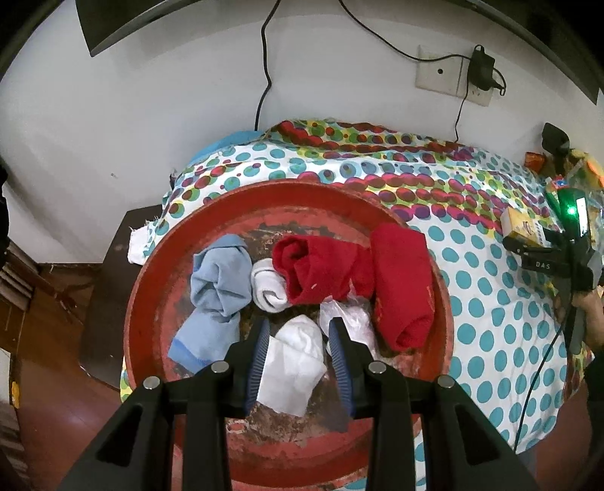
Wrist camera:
What's the camera's distance to the round red tray seen at (158, 286)?
(1) 24.5 cm
(2) 53.5 cm
(3) 11.2 cm
=> (1) 24.5 cm
What's the camera's distance to the light blue sock seen at (219, 286)?
(1) 16.6 cm
(2) 32.4 cm
=> (1) 16.6 cm
What's the camera's distance to the flat white sock seen at (296, 364)?
(1) 15.9 cm
(2) 34.3 cm
(3) 74.0 cm
=> (1) 15.9 cm
What's the camera's distance to the rolled white sock seen at (268, 289)?
(1) 18.1 cm
(2) 12.4 cm
=> (1) 18.1 cm
What's the camera's distance to the red cloth seen at (324, 270)?
(1) 103.0 cm
(2) 56.7 cm
(3) 17.1 cm
(4) 31.2 cm
=> (3) 17.1 cm
